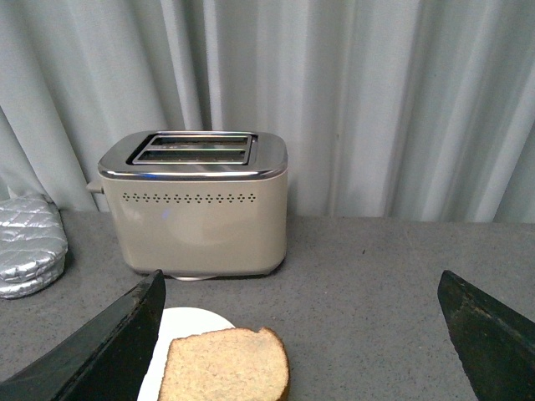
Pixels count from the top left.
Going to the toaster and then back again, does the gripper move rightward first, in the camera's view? no
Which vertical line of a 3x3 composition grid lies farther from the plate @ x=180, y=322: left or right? right
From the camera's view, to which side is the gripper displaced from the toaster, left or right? right
